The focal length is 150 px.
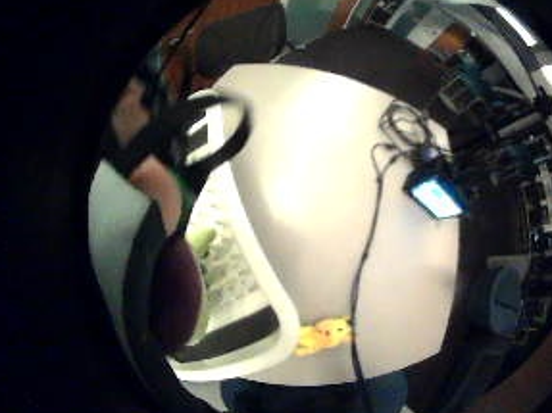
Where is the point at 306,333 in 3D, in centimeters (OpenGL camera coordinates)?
(3.5, -21.2, -18.7)

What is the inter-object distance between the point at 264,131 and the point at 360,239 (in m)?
0.30

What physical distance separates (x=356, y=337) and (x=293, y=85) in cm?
62.0

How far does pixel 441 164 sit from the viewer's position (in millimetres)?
135

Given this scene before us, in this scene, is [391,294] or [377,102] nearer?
[391,294]

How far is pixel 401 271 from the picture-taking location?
0.19m

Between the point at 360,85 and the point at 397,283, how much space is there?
0.54 meters

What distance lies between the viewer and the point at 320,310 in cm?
20.9

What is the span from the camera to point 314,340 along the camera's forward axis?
0.571 ft

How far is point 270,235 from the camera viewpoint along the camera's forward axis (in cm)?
25.3

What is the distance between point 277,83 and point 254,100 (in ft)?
0.30

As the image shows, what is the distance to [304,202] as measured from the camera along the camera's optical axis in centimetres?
25.4

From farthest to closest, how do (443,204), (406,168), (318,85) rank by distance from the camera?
(318,85) → (406,168) → (443,204)

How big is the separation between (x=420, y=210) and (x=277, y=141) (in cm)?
34.3

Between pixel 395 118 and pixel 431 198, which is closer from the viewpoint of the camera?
pixel 431 198

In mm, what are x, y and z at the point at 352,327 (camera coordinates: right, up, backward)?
(118, -217, -178)

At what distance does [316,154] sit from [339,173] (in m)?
0.06

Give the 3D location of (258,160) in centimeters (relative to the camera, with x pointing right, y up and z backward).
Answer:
(-3.7, 9.1, -29.0)

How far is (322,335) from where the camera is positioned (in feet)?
0.58

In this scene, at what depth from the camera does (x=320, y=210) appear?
0.25 meters

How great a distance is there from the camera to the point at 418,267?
0.18 m

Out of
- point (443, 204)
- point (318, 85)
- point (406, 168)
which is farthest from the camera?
point (318, 85)
